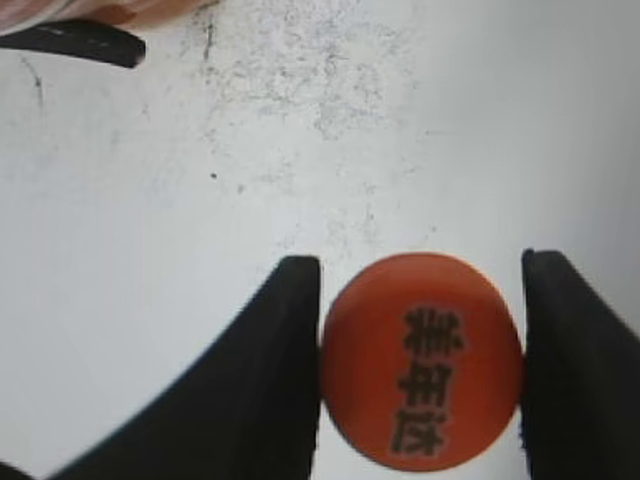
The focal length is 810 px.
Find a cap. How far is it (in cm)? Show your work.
Position in the image: (420, 360)
Edges: (421, 254), (421, 472)
Size in pixels = 472 − 254 = 218 px
Actual size ≈ 3.0 cm
Distance = focal length × actual size ÷ size in pixels = 810 × 3.0 ÷ 218 = 11.1 cm
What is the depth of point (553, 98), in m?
0.26
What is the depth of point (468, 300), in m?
0.11
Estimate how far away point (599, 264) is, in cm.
27.1
